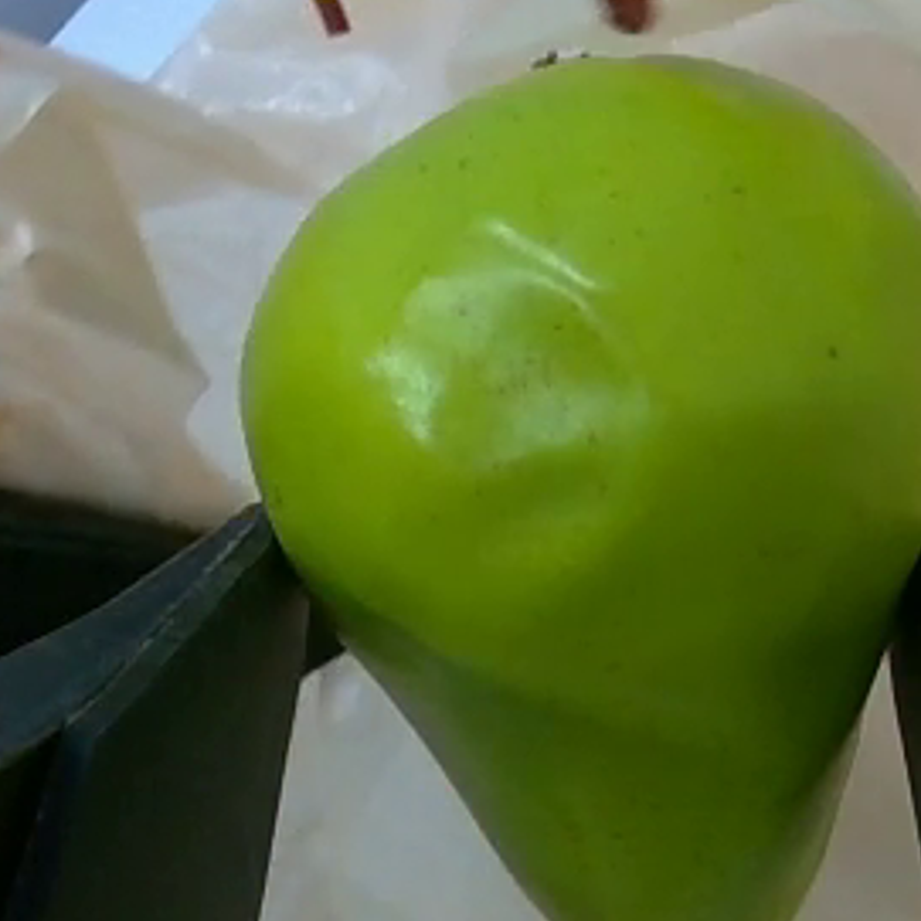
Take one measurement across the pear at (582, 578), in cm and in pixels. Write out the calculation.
Real span ≈ 5.6 cm
Edge pixels: (269, 515), (885, 640)
Apparent span = sqrt((885 - 269)^2 + (640 - 515)^2) = 629 px
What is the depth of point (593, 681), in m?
0.11
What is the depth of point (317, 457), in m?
0.11
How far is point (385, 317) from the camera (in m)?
0.10
